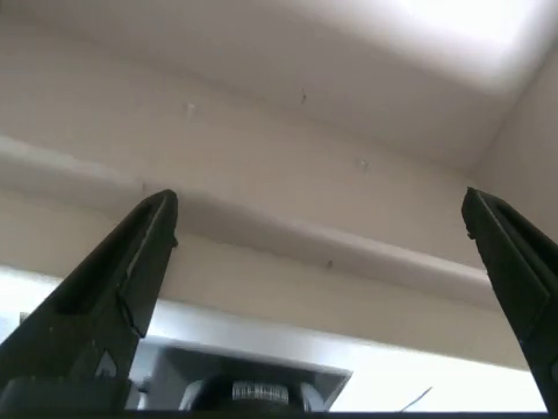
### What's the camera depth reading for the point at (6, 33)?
around 20.1cm

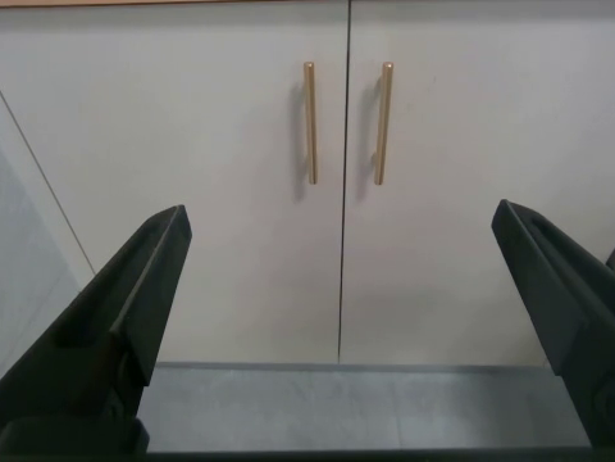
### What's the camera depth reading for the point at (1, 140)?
around 51.3cm

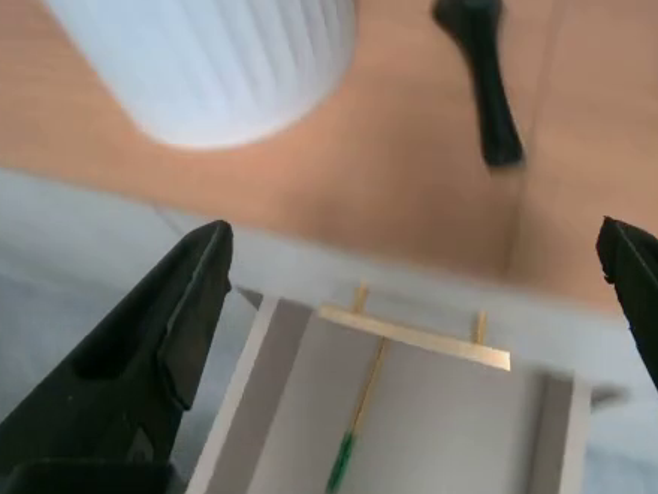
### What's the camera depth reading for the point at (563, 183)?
around 26.3cm

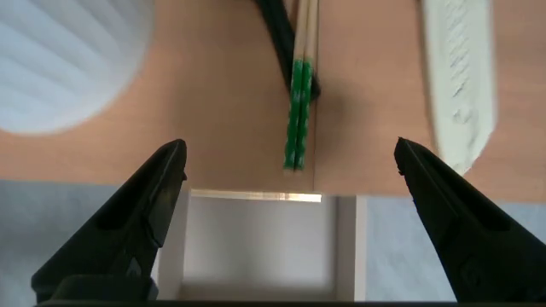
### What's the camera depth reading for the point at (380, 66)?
around 21.4cm

